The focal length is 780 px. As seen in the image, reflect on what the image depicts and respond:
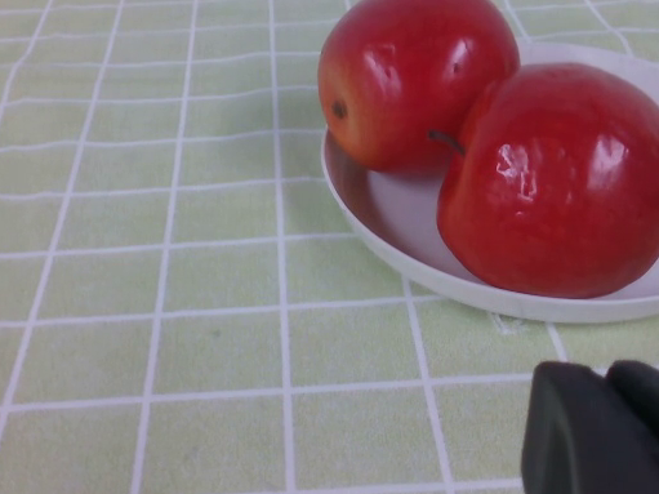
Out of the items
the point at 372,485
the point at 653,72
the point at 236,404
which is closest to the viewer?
the point at 372,485

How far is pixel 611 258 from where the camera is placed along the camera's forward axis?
25.4cm

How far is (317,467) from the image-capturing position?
9.60 inches

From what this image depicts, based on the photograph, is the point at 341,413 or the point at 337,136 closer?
the point at 341,413

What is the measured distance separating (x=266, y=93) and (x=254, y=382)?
0.637 ft

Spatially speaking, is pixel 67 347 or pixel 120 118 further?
pixel 120 118

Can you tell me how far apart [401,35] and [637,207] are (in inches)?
4.21

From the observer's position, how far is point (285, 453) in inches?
9.76

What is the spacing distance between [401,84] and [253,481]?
153 mm

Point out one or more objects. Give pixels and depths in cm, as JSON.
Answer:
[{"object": "white plate", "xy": [401, 226], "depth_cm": 32.6}]

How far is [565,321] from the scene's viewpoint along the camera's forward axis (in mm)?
278

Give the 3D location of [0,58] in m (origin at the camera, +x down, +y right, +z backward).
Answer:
(-0.111, -0.193, -0.453)

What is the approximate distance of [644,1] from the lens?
0.479 metres

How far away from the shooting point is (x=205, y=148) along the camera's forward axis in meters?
0.377

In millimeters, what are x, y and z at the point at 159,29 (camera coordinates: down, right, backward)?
(-133, -104, -475)

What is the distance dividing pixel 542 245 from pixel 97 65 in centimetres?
29.4

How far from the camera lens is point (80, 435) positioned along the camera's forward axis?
25.5 cm

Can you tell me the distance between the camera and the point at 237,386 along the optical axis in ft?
0.880
